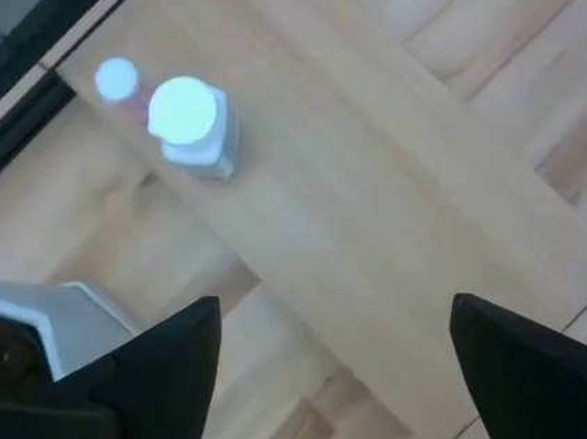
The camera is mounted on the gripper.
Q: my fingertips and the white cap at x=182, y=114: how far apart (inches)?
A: 7.2 inches
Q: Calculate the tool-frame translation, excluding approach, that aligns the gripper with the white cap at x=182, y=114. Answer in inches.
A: 2.9 inches left, then 1.3 inches up
